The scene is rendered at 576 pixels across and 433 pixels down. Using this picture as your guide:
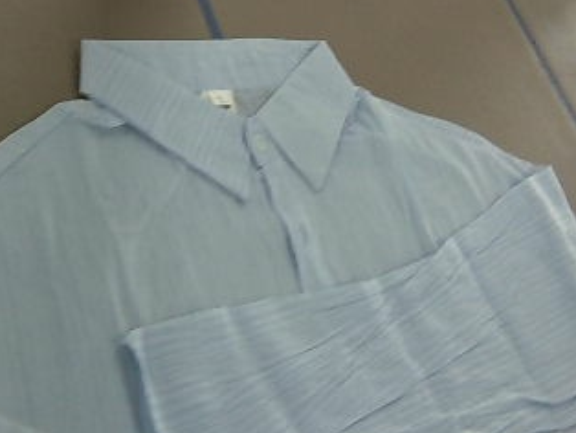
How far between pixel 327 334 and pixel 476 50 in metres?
0.377

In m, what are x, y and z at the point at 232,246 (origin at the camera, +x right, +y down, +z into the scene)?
(-0.033, 0.018, 0.501)

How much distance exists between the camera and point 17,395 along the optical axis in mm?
384

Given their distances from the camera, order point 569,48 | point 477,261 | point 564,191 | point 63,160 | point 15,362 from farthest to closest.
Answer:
1. point 569,48
2. point 564,191
3. point 477,261
4. point 63,160
5. point 15,362

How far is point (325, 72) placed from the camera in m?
0.632

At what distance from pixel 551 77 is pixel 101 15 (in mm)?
490

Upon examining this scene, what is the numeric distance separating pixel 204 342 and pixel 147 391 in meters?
0.047

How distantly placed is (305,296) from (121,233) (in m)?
0.121

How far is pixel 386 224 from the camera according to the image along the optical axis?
59.5cm

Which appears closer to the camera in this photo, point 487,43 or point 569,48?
point 487,43

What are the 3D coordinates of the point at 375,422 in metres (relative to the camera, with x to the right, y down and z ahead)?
(0.048, 0.116, 0.504)

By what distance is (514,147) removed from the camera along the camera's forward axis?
0.740 metres

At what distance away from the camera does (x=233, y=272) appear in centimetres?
49.3

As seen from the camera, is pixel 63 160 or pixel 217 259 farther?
pixel 217 259

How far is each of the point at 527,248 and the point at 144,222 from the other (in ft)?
1.097

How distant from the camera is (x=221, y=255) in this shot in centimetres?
49.3

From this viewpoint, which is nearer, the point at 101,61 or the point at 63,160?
the point at 63,160

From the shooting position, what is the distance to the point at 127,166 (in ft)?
1.579

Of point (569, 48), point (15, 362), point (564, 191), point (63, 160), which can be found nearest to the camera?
point (15, 362)

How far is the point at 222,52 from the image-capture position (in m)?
0.574

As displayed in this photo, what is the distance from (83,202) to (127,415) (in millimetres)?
114

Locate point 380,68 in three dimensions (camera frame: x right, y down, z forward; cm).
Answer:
(7.3, -11.7, 67.8)

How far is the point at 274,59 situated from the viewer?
1.977 ft
